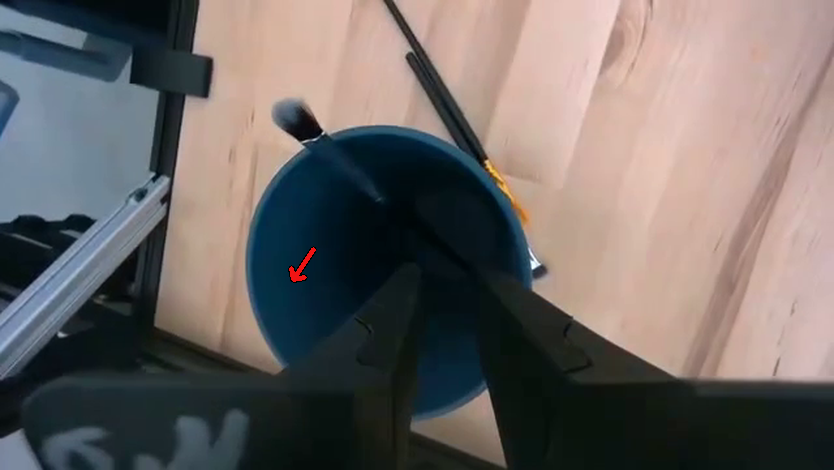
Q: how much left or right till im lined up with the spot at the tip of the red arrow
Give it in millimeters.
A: left: 48 mm
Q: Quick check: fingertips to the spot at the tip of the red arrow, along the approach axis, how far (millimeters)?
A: 23 mm
